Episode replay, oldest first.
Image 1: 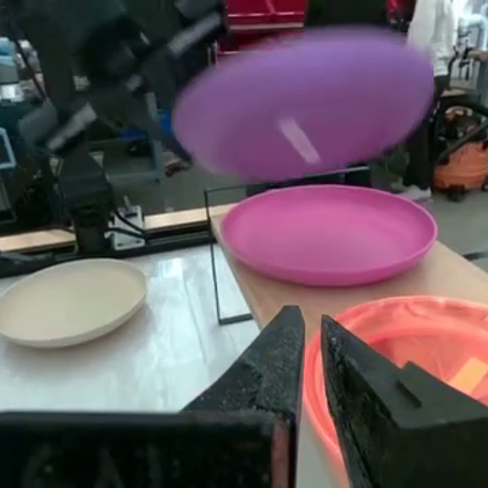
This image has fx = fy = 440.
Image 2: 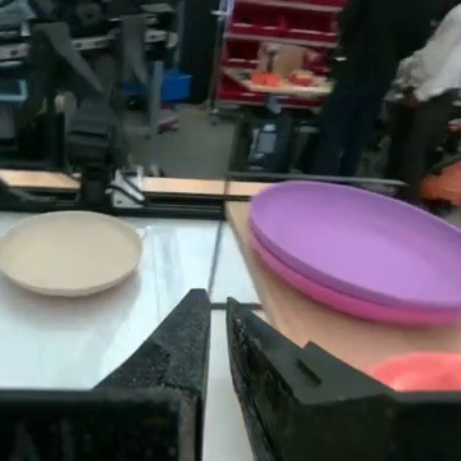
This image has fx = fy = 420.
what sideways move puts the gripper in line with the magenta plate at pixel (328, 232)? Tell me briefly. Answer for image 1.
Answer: Just about 5.3 centimeters to the right.
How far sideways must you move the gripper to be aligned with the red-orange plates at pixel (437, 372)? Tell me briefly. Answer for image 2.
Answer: Estimate: 13.7 centimeters to the right.
